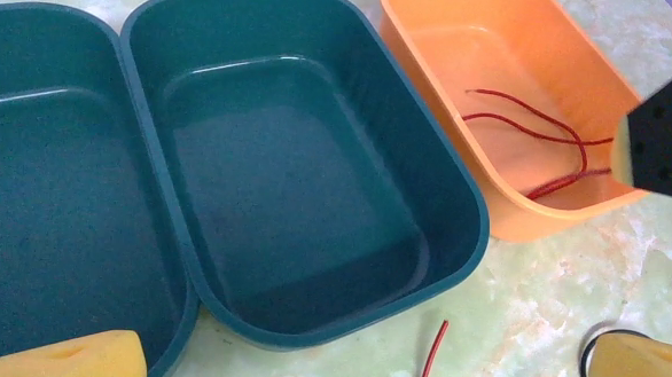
With respect to the fingers, the orange tub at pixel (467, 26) is located on the right.
